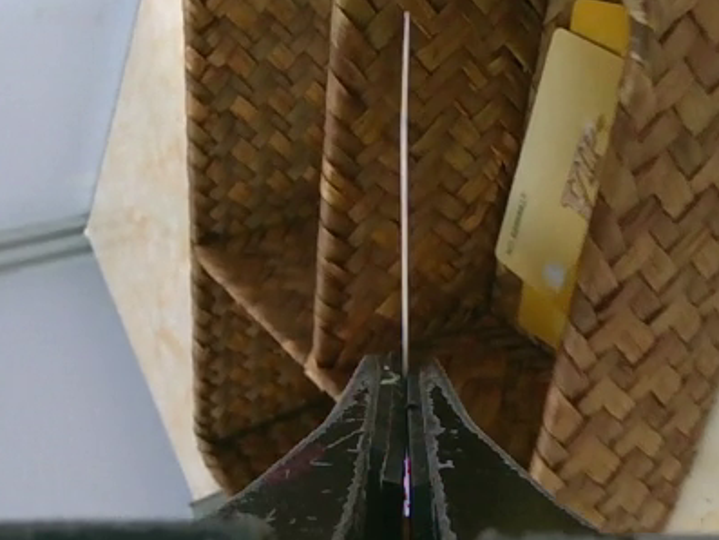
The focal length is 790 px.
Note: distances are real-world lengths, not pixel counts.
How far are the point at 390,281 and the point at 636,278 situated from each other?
108mm

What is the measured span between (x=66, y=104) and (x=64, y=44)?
0.07m

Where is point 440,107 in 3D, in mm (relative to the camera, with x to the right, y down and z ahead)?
(25, -49, 235)

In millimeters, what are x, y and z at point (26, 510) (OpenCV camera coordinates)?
(-274, 199, 673)

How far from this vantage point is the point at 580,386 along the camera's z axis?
6.67 inches

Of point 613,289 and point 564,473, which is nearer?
point 613,289

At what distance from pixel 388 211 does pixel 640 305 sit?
0.09m

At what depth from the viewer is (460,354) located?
0.902 ft

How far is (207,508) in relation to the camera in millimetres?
590

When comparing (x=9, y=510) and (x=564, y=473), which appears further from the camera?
(x=9, y=510)

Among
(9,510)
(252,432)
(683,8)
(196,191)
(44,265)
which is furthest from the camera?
(44,265)

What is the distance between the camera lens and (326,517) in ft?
0.25

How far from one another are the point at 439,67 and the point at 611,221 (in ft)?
0.32

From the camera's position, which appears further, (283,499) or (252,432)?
(252,432)

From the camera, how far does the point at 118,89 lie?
2.008 ft

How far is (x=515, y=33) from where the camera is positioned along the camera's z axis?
0.779 ft

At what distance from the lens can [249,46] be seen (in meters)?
0.29

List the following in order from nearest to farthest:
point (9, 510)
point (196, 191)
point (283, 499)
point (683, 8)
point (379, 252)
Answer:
point (283, 499) → point (683, 8) → point (379, 252) → point (196, 191) → point (9, 510)

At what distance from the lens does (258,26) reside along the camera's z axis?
0.29 m

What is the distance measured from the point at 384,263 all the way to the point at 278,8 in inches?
4.26

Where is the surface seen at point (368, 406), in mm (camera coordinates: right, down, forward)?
(2, 20, 113)

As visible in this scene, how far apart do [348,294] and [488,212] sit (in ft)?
0.20

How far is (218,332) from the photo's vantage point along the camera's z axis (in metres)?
0.35
